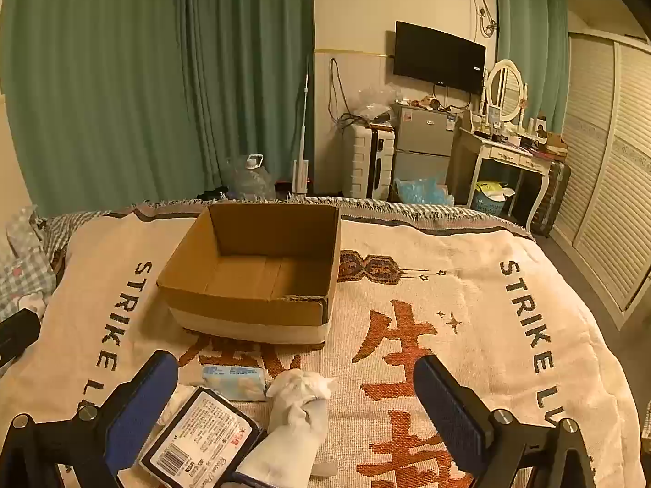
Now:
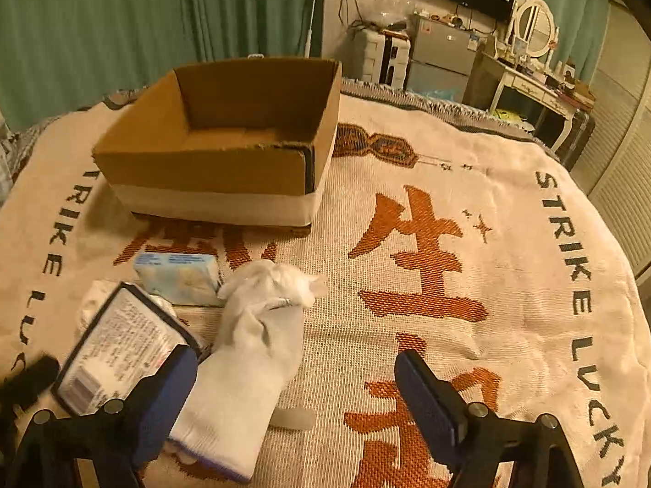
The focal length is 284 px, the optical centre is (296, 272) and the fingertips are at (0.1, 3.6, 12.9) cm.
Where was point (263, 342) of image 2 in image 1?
[307, 422]
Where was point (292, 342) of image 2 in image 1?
[323, 421]
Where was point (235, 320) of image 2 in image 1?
[286, 410]
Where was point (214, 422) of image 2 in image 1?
[283, 468]
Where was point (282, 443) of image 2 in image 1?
[316, 487]
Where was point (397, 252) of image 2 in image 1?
[387, 354]
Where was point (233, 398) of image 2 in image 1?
[292, 454]
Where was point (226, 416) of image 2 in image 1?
[289, 464]
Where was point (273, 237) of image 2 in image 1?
[298, 350]
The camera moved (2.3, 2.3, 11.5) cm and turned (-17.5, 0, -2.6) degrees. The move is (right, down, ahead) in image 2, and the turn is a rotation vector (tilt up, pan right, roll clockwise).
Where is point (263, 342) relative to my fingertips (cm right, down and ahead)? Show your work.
Match in image 1: (307, 422)
Lens distortion: noticeable, but triangulation still works here
With the camera's turn undone = (307, 422) rotated by (17.5, 0, 2.6) degrees = (302, 324)
Shift in x = 302 - 263 = 39 px
Pixels from centre = 302 - 296 = 6 px
Depth = (focal length * move right - pixels from centre * move ahead) / shift = (284 * 2.3 - 6 * 11.5) / 39 = (653.2 - 69) / 39 = 584.2 / 39 = 15.0 cm
Right of the camera = (x - centre x) * depth / focal length = (263 - 296) * 15.0 / 284 = -1.7 cm
Down from the camera = (y - centre y) * depth / focal length = (342 - 272) * 15.0 / 284 = 3.7 cm
From the fingertips = (right, down, depth) - fingertips = (-1.7, 3.7, 15.0) - (0.1, 3.6, 12.9) = (-1.8, 0.1, 2.1) cm
Between the fingers? no
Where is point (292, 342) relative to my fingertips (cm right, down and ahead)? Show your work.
Match in image 1: (323, 421)
Lens distortion: too large to triangulate
Estimated depth: about 15.6 cm
Right of the camera = (x - centre x) * depth / focal length = (292 - 296) * 15.6 / 284 = -0.2 cm
Down from the camera = (y - centre y) * depth / focal length = (342 - 272) * 15.6 / 284 = 3.8 cm
From the fingertips = (right, down, depth) - fingertips = (-0.2, 3.8, 15.6) - (0.1, 3.6, 12.9) = (-0.3, 0.2, 2.7) cm
Between the fingers? no
